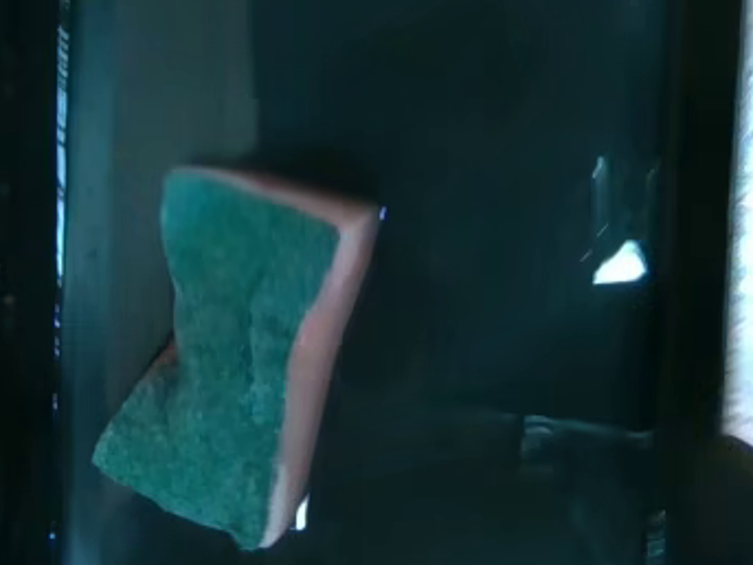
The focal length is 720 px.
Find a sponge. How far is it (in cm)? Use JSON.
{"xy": [207, 440], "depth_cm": 18.5}
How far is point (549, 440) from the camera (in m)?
0.188
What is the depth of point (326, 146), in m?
0.203
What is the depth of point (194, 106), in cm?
21.3
